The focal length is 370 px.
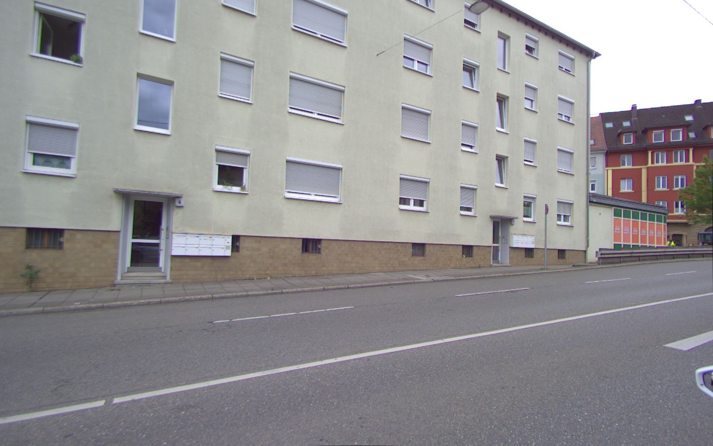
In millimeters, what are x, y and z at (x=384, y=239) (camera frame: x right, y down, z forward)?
(1026, 549, 14910)

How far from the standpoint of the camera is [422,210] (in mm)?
15844

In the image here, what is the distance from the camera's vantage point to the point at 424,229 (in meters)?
15.9

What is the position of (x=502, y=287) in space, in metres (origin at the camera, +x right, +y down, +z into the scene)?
(4.01, 1.67, 10.23)

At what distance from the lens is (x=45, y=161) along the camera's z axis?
966cm

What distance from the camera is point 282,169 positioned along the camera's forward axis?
41.8ft

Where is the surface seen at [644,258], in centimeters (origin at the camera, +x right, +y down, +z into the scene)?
(1660, 181, 2126)

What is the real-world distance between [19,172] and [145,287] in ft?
13.3

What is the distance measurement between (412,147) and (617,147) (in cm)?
5179

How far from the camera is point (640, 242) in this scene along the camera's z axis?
865 inches

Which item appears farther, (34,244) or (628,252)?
(628,252)

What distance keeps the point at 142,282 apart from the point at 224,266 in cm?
230

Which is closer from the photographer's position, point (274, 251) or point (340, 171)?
point (274, 251)

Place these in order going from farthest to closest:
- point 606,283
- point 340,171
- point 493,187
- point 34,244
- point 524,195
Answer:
point 524,195 → point 493,187 → point 340,171 → point 606,283 → point 34,244

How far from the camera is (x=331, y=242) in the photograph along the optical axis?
13.7 meters

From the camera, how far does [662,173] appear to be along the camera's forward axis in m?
50.7

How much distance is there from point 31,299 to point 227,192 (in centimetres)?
540

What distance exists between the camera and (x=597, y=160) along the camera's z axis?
178 ft

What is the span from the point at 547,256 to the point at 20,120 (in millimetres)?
22511

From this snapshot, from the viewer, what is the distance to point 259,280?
1157 cm

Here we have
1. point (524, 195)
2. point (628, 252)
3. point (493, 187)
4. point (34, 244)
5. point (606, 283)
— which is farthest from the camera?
point (628, 252)

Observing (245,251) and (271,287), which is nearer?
(271,287)

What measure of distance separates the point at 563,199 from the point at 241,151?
60.4 feet
